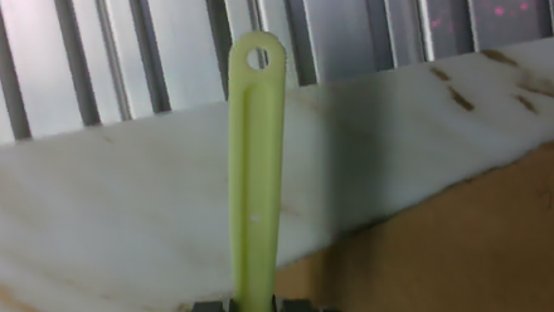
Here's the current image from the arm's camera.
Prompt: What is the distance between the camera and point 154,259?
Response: 0.314 m.

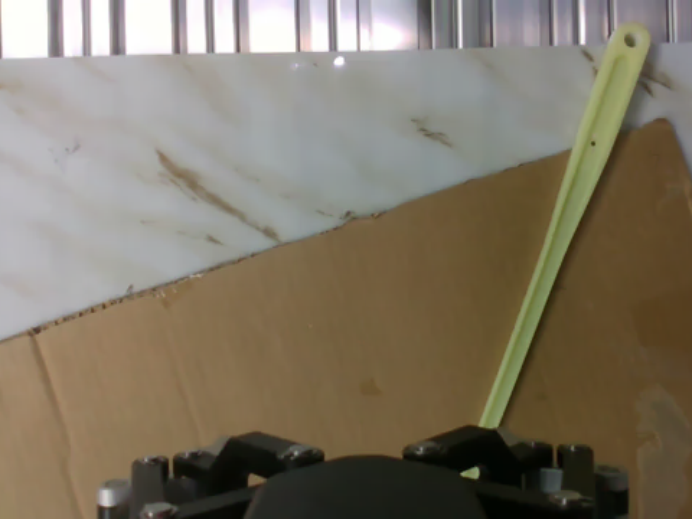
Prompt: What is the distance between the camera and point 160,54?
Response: 0.424 m.

